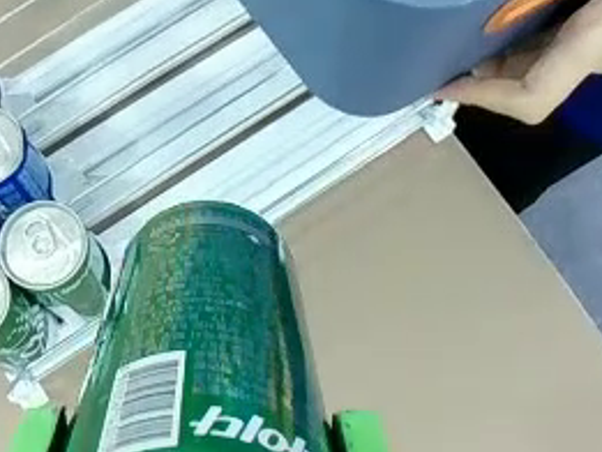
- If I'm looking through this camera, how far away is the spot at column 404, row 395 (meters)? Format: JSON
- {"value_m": 0.579}
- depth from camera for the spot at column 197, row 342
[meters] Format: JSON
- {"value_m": 0.138}
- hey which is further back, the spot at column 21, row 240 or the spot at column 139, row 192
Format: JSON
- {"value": "spot at column 139, row 192"}
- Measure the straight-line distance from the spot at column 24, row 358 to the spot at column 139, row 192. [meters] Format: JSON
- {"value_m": 0.151}
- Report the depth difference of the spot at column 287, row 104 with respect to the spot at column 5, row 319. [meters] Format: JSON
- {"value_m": 0.187}
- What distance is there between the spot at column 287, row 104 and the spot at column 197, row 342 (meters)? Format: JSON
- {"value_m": 0.504}
